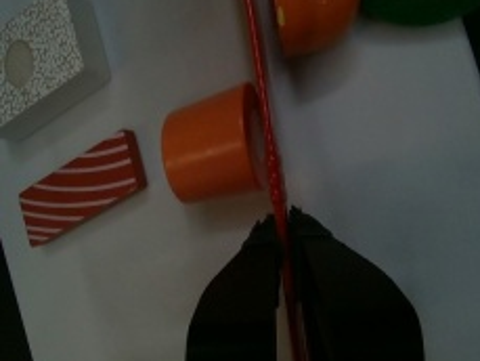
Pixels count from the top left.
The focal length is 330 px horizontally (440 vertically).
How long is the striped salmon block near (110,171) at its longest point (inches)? About 2.8 inches
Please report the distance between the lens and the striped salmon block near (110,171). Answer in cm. About 17.1 centimeters
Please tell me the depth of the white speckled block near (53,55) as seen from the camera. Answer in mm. About 168 millimeters
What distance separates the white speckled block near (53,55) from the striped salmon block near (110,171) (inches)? About 2.1 inches
